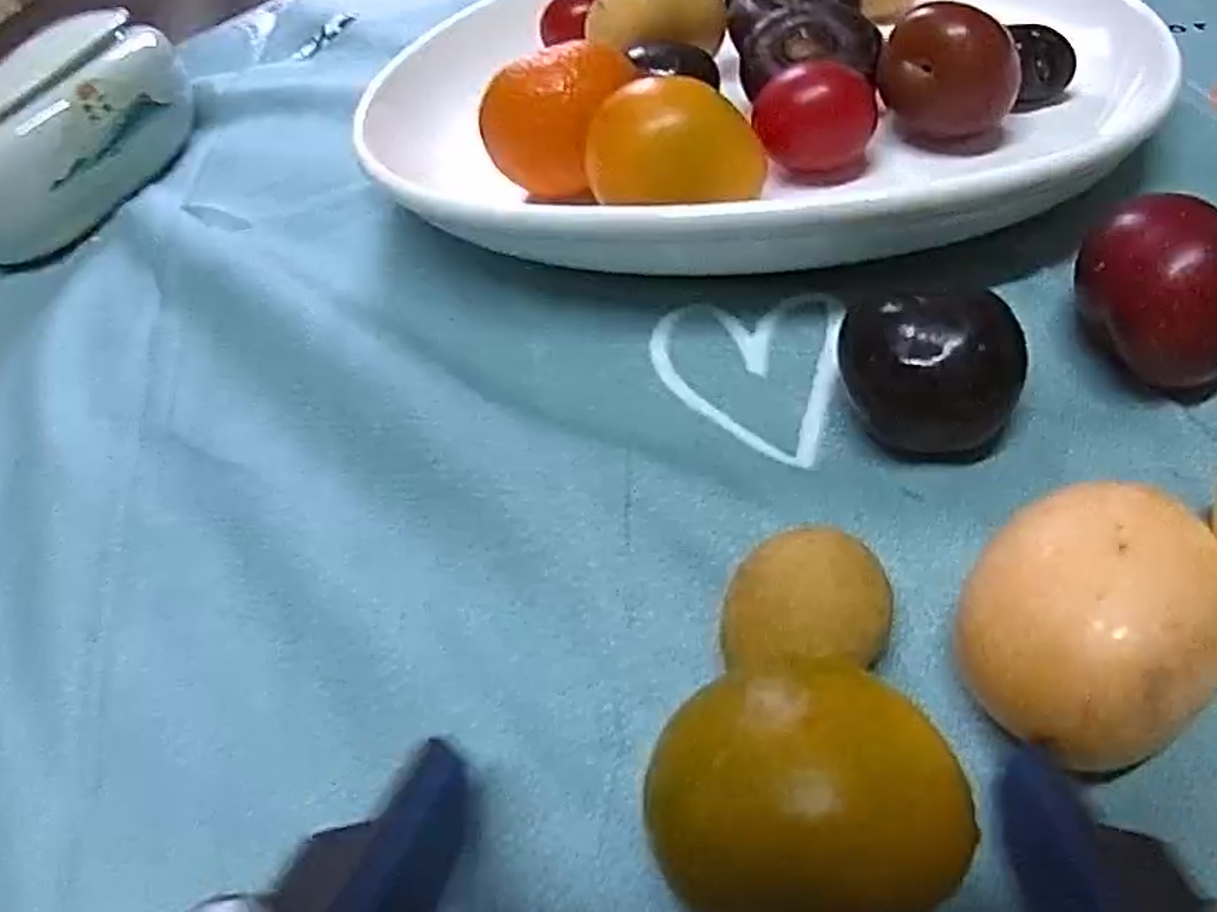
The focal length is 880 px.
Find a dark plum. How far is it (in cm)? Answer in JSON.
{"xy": [933, 371], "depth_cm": 15.1}
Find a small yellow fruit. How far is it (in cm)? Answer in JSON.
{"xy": [808, 601], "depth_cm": 12.5}
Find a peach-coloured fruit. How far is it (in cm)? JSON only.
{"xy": [1099, 627], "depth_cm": 10.7}
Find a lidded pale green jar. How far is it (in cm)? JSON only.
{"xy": [67, 139], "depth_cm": 26.4}
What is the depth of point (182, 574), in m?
0.162
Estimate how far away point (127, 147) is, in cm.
29.0
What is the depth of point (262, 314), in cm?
21.3
